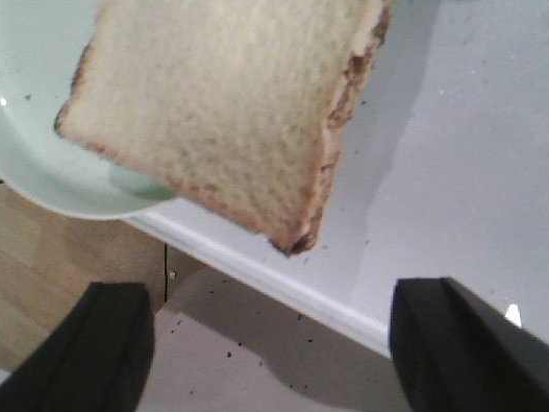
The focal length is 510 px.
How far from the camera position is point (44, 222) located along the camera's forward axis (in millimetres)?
1426

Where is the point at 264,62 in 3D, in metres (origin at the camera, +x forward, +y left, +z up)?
(0.154, 0.003, 0.044)

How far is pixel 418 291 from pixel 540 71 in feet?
0.318

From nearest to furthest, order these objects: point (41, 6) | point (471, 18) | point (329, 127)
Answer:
point (329, 127) → point (471, 18) → point (41, 6)

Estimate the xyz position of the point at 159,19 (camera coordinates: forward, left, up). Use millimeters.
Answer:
(172, 39, 64)

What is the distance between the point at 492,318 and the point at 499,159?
0.091 meters

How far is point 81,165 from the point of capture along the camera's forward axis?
0.750 ft

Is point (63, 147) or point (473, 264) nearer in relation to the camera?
point (473, 264)

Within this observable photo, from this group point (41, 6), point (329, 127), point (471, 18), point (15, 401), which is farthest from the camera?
point (41, 6)

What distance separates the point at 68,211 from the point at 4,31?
0.309 feet

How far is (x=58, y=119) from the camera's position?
0.192m

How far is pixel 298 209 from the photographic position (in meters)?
0.151

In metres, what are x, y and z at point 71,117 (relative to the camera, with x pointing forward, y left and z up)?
(0.189, 0.076, 0.033)

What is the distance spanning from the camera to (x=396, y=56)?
0.178m

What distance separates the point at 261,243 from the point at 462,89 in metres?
0.093

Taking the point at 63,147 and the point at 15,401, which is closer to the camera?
the point at 15,401

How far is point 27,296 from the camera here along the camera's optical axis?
148.9cm

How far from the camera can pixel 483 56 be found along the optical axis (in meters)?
0.168

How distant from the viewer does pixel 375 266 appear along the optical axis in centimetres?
18.9

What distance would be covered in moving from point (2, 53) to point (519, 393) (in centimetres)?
25.3

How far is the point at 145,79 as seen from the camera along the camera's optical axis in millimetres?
175

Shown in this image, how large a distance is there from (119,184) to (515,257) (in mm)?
156

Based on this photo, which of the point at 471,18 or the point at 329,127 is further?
the point at 471,18
